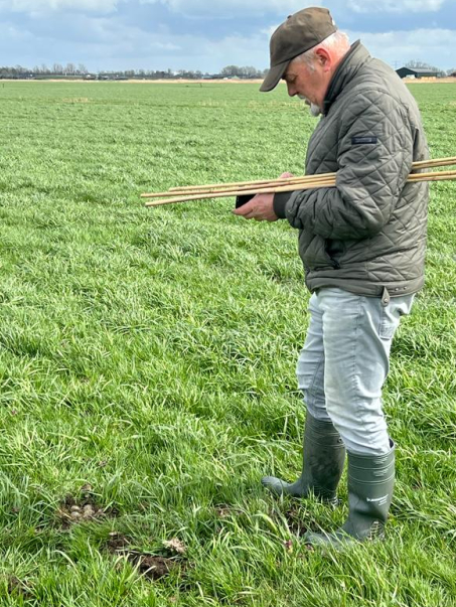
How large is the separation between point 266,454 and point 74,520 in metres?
1.22

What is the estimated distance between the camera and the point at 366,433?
120 inches

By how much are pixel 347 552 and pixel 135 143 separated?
771 inches

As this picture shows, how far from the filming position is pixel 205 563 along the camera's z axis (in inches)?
119

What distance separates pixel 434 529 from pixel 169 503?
4.57 ft

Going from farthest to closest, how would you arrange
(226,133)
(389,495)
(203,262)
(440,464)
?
(226,133)
(203,262)
(440,464)
(389,495)

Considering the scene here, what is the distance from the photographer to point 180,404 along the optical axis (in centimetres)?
450

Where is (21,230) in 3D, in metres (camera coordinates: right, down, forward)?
(-3.11, -1.11, 9.47)

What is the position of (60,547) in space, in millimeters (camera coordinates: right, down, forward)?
(-860, 1254, 3220)

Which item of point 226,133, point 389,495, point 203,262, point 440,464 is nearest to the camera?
point 389,495

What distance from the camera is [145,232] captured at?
9228 mm

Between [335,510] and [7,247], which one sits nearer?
[335,510]

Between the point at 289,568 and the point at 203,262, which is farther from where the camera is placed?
the point at 203,262

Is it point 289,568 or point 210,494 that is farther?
point 210,494

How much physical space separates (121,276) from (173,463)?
3.92 m

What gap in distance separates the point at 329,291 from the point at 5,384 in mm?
2848

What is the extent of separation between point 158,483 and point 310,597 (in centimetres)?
116

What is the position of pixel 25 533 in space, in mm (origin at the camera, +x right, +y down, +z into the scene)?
(-1054, 1196, 3255)

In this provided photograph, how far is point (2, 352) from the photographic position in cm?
532

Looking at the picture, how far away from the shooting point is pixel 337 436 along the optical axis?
342 cm

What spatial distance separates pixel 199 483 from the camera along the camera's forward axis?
3623 millimetres

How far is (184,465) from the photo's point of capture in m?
3.78

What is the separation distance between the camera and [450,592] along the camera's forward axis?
2.77 m
